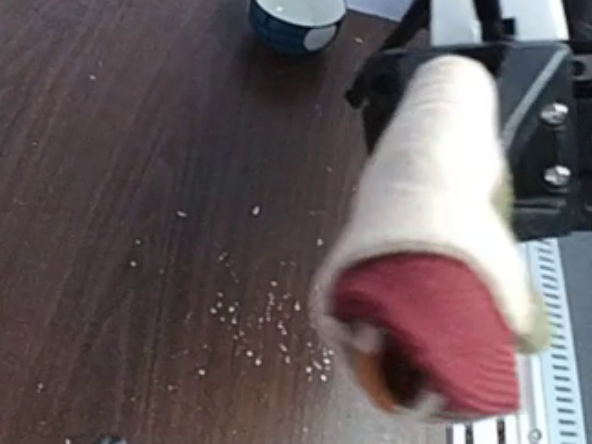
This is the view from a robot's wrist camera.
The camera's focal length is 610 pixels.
From the look of it, the point at (470, 278) is 9.5cm from the camera.
The point at (430, 408) lies at roughly 9.6cm from the camera.
From the viewpoint, the point at (10, 31) is farther than the point at (247, 260) by approximately 10.4cm.
